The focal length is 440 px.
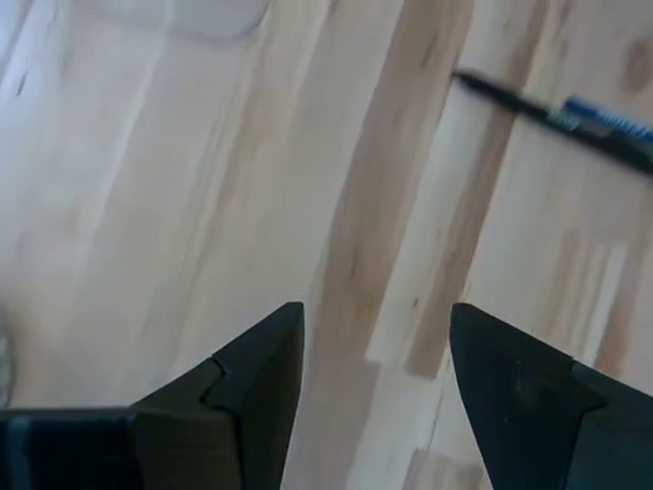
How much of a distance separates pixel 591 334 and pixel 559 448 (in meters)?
0.23

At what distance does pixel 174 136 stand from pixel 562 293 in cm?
25.2

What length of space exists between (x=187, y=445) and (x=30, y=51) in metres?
0.32

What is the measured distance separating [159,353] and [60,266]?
0.08m

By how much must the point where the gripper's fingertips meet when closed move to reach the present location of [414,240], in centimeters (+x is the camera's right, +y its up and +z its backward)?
(3.8, 2.3, -15.3)

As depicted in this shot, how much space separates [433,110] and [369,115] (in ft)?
0.13

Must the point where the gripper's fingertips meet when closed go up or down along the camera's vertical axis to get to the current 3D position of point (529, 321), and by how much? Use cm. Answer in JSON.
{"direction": "down", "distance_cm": 2.5}

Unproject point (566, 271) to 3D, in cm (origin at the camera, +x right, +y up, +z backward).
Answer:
(14.3, -1.6, -25.6)

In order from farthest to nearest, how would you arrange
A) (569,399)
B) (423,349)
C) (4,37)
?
(4,37) → (423,349) → (569,399)

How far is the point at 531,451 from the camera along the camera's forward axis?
0.228ft

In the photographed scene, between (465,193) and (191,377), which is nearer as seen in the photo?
(191,377)

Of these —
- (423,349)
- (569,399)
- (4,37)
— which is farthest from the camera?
(4,37)

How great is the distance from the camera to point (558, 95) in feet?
0.86

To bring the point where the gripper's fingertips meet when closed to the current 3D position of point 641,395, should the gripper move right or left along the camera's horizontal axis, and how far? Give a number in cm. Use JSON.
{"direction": "right", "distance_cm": 3.1}

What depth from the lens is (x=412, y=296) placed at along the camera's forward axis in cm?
25.9

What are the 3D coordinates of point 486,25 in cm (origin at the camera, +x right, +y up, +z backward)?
(9.9, 13.6, -26.8)

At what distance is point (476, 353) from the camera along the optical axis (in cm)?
8.8

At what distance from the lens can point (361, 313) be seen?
26.0 centimetres

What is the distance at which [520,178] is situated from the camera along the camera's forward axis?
10.27 inches

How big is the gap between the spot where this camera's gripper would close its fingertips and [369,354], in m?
0.16

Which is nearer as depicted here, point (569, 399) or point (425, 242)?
point (569, 399)

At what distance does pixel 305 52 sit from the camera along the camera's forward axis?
10.72 inches

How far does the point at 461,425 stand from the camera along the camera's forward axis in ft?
0.83

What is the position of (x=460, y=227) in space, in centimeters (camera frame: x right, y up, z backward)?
(8.0, 1.0, -26.1)

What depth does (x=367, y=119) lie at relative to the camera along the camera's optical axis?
0.27 m

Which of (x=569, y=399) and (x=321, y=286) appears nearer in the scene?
(x=569, y=399)

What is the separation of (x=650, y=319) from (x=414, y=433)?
15.6 centimetres
